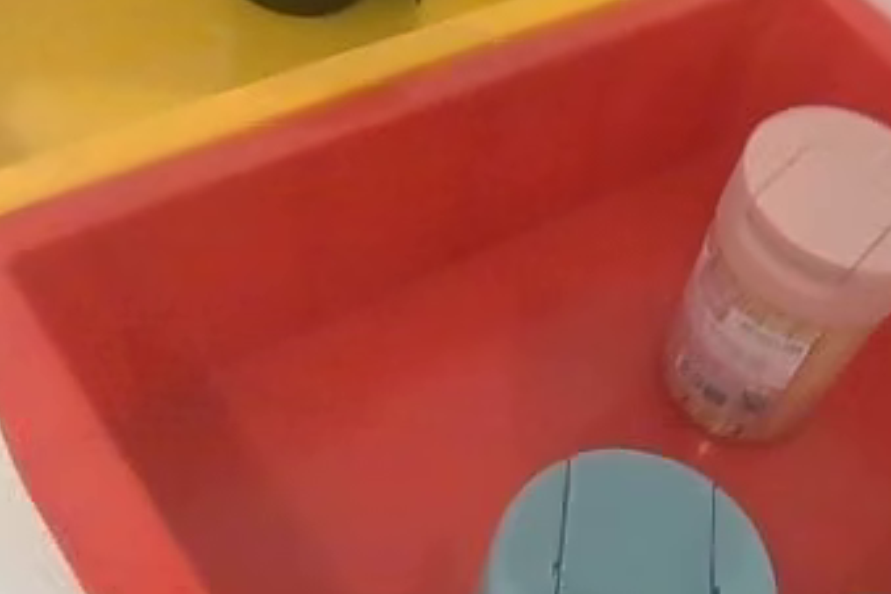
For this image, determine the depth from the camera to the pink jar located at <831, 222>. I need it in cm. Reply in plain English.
The distance between the lens and the pink jar located at <831, 222> is 22.5 centimeters.
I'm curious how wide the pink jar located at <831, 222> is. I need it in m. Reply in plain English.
The pink jar located at <831, 222> measures 0.044 meters across.
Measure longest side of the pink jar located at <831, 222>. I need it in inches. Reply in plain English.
Lengthwise, the pink jar located at <831, 222> comes in at around 3.4 inches.
